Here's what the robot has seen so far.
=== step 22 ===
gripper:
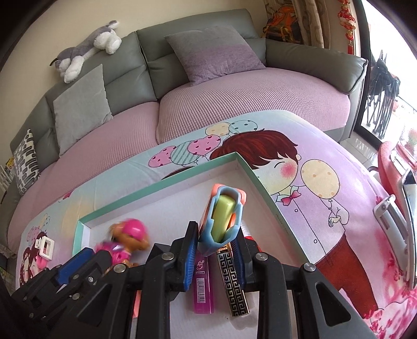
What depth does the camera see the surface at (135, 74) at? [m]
It's 0.670 meters away.
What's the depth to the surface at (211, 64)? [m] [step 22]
I'd say 0.586 meters.
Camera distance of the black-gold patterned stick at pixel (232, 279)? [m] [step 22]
Its depth is about 0.125 meters.
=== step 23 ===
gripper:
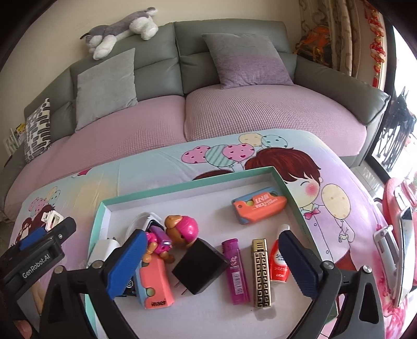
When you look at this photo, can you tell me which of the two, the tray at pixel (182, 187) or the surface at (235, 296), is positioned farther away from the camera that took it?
My answer is the tray at pixel (182, 187).
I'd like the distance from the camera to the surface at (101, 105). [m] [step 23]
The surface at (101, 105) sits about 0.595 meters away.
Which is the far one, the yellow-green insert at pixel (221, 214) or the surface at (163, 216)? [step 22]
Farther: the surface at (163, 216)
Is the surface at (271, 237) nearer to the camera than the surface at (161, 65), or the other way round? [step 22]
The surface at (271, 237), I think.
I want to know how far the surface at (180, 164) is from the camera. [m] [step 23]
Roughly 0.304 meters.
